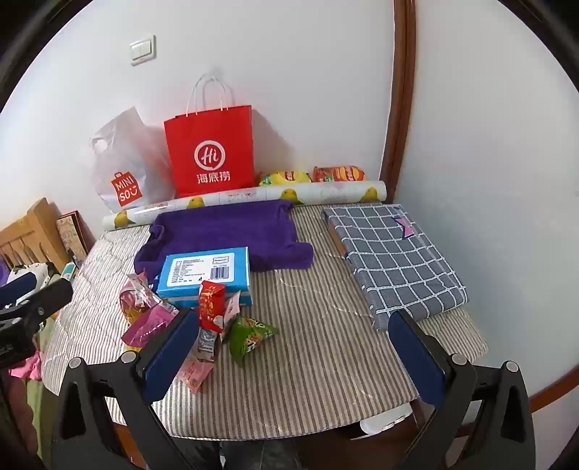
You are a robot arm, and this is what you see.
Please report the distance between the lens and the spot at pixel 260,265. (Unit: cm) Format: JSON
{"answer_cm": 41.4}
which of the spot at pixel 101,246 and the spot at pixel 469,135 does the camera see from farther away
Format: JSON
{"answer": "spot at pixel 101,246"}
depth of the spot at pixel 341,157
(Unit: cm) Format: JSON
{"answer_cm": 70.5}
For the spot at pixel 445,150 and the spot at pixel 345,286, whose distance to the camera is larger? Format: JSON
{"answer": "spot at pixel 445,150"}
